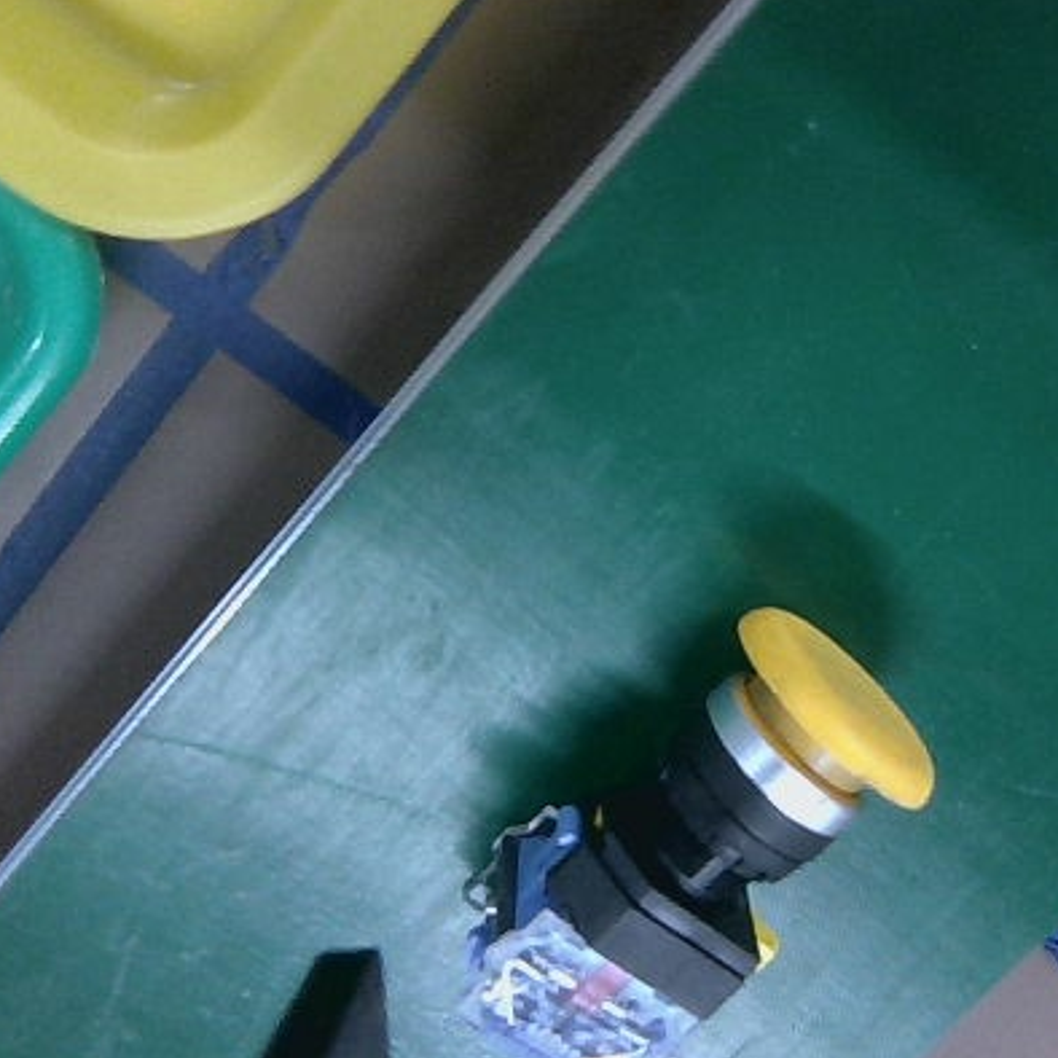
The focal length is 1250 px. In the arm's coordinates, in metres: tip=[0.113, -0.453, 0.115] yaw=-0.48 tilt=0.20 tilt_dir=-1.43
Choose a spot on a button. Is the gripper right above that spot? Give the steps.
Button: pixel (699, 841)
Where the gripper would land: (714, 838)
Error right in the picture ≈ -0.003 m
Error up in the picture ≈ -0.001 m
Picture right, in the arm's axes = (cos(yaw), sin(yaw)) = (cos(-0.48), sin(-0.48)) = (0.887, -0.462)
Picture up, in the arm's axes = (-sin(yaw), cos(yaw)) = (0.462, 0.887)
Move = error right · picture right + error up · picture up = -0.003 · (0.887, -0.462) + (-0.001) · (0.462, 0.887) = (-0.003, 0.000) m
Target = tip + move = (0.113, -0.453) + (-0.003, 0.000) = (0.110, -0.453) m
Distance to move = √((-0.003)² + 0.000²) = 0.003 m
Lined up (within 0.02 m)? 0.003 < 0.02, so yes
